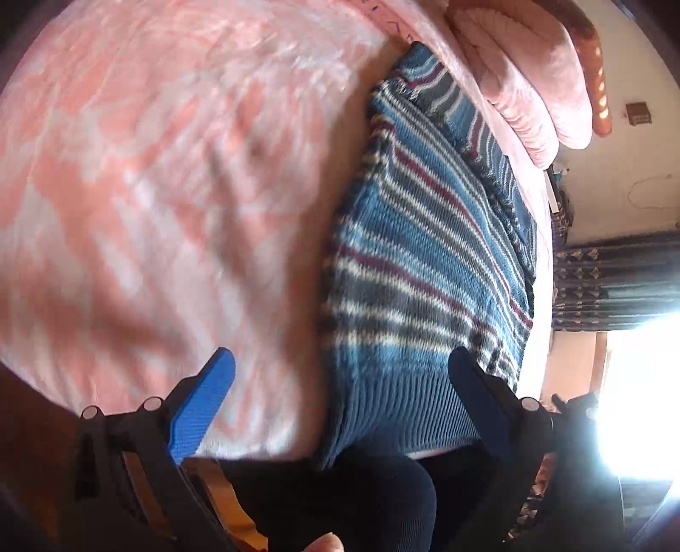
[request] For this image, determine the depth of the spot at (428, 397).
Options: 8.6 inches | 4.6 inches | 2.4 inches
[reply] 8.6 inches
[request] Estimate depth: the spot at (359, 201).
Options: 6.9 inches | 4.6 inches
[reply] 6.9 inches
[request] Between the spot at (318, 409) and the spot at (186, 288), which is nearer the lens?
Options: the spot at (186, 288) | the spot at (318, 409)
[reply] the spot at (186, 288)
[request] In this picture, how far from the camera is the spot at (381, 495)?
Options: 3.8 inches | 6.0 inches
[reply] 6.0 inches
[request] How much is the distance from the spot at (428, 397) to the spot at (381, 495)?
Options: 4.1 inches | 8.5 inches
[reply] 4.1 inches
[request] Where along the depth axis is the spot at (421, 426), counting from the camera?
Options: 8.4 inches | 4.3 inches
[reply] 8.4 inches
